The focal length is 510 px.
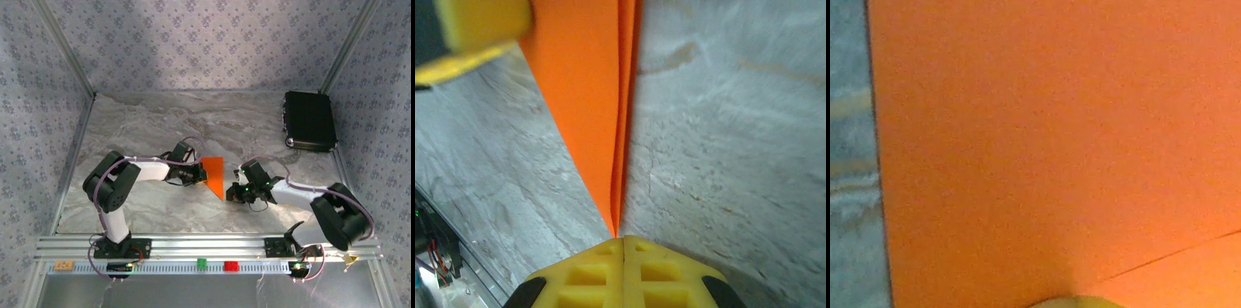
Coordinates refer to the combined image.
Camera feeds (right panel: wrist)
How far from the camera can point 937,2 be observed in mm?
60

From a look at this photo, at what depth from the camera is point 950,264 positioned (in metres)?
0.07

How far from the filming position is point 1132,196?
0.10 meters

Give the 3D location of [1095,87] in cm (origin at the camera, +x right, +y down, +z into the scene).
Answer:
(1.0, -1.1, 8.1)

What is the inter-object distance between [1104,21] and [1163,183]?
39 mm

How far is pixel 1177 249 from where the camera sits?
0.366ft

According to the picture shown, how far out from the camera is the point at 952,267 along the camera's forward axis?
0.07 m

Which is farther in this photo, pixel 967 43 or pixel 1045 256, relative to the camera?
pixel 1045 256

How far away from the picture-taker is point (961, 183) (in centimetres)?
7.0

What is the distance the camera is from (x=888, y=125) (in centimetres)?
6.2

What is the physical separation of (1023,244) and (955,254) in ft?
0.04

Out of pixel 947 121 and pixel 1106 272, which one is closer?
pixel 947 121

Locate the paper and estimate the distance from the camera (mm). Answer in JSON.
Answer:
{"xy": [1097, 59], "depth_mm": 79}

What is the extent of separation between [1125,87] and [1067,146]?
0.01 m

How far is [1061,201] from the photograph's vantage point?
0.08 metres

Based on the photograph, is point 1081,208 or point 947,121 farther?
point 1081,208

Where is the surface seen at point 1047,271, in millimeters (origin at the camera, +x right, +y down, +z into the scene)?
(2, 20, 87)

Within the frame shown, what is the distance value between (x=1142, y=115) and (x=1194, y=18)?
0.81 inches
